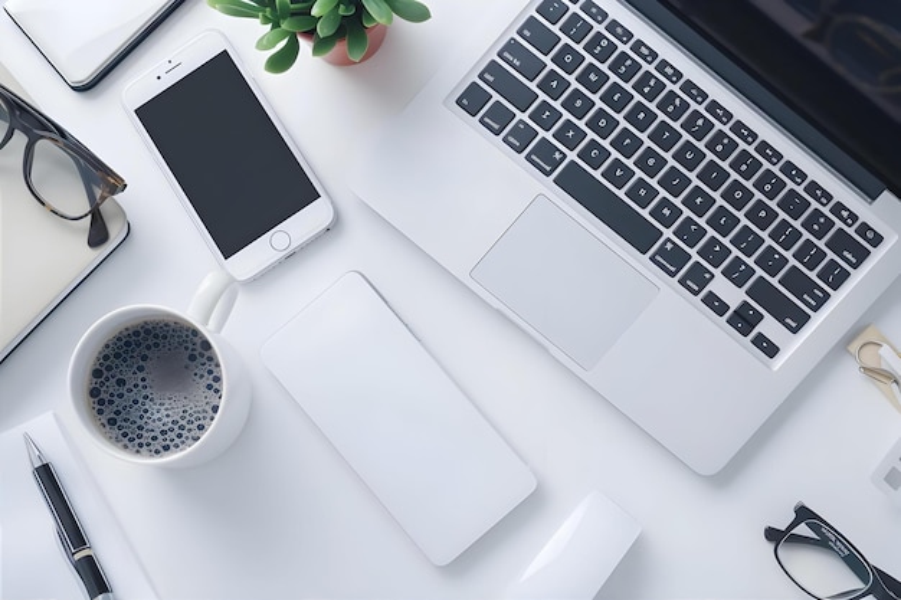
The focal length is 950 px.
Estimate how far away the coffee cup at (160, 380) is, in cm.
72.6
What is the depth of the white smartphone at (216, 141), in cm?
78.9
